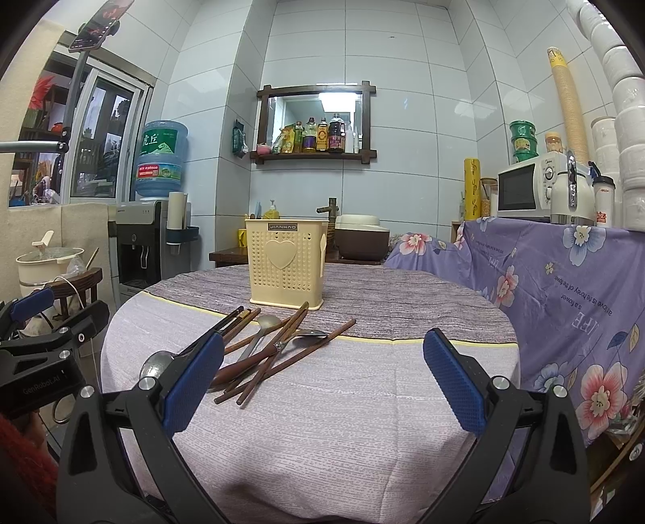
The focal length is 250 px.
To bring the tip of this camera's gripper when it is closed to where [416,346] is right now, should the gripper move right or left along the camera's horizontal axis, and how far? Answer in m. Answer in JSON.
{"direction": "right", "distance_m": 0.116}

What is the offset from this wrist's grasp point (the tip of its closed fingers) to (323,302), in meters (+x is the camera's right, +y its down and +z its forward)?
(0.000, 0.044, 0.337)

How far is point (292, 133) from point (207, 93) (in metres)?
0.574

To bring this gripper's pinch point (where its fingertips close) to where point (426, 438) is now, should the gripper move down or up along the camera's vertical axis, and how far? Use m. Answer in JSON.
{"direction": "down", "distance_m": 0.097}

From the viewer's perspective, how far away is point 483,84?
100.4 centimetres

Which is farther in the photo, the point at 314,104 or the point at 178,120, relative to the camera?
the point at 314,104

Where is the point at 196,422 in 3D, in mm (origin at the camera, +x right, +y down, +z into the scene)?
(-101, 128, 146)

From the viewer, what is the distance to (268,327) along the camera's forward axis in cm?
33.1

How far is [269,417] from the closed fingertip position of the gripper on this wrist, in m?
0.107

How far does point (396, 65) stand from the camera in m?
1.250

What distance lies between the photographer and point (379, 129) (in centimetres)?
135.0

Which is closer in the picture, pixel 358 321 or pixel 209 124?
pixel 358 321

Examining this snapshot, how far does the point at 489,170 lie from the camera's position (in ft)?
3.764

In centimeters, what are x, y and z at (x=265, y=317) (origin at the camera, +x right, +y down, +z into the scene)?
(-8.5, 8.4, 35.2)

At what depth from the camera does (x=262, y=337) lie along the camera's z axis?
0.311 metres

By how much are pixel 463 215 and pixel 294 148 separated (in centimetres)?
108.3

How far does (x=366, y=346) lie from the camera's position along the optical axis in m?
0.299

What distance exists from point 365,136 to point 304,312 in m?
1.284

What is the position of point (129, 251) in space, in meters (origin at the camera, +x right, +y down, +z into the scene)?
(-0.950, -0.044, 0.942)

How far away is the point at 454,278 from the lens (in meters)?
0.932

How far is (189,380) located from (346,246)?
96.0 cm

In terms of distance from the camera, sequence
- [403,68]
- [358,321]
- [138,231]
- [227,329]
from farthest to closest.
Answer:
[403,68]
[138,231]
[358,321]
[227,329]

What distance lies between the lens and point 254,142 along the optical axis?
1453mm

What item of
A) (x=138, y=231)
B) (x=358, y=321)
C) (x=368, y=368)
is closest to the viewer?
(x=368, y=368)

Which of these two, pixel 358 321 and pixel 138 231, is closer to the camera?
pixel 358 321

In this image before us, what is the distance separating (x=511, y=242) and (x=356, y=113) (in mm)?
1172

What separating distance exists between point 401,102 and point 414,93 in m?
0.130
